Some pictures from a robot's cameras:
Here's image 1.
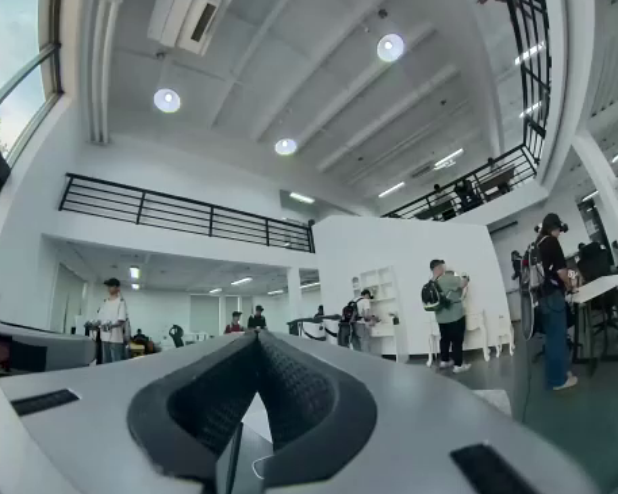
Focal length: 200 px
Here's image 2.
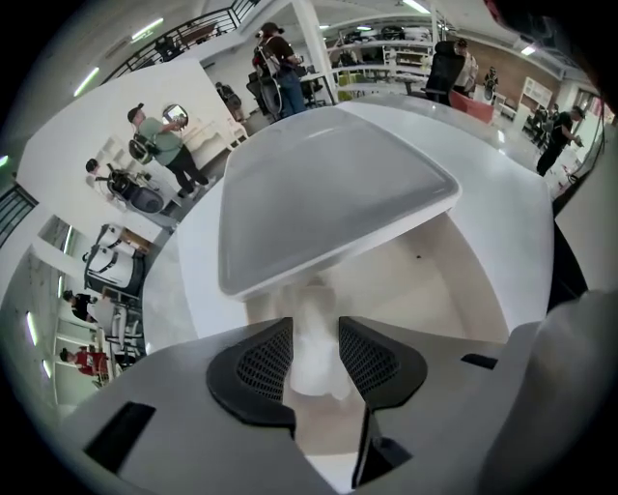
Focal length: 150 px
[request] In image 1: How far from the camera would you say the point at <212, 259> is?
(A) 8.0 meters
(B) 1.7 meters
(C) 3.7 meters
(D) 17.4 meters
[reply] (C)
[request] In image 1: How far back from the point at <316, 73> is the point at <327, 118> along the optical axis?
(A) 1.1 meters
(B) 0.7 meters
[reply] (A)
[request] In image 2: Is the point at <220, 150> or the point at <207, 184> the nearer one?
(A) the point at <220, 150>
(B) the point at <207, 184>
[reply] (B)
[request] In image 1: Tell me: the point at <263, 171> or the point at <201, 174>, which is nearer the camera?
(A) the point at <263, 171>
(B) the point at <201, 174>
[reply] (B)
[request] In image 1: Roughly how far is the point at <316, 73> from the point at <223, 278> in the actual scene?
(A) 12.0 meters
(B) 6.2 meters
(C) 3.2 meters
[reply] (B)
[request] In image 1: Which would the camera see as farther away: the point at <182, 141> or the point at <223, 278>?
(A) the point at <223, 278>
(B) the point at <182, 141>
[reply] (A)
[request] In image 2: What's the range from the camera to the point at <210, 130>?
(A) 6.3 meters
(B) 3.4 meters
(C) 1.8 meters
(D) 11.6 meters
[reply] (C)
